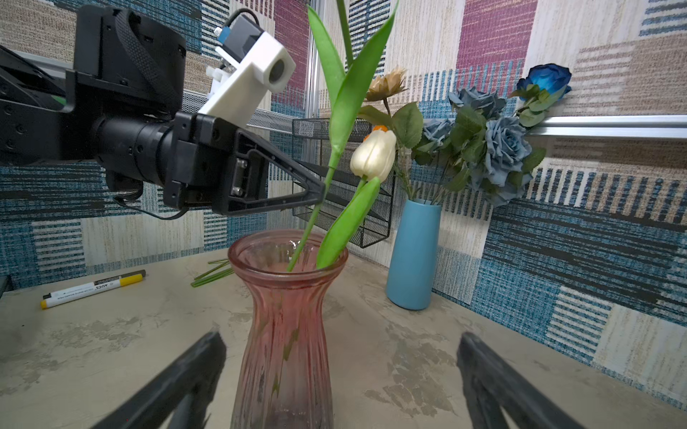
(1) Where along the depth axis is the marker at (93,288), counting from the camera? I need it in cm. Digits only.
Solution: 46.3
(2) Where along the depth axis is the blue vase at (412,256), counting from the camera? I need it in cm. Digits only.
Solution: 49.7
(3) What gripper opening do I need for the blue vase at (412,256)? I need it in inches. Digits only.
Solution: 3.5
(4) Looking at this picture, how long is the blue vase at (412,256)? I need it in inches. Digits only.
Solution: 8.5
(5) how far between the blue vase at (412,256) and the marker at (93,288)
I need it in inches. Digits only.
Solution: 24.7
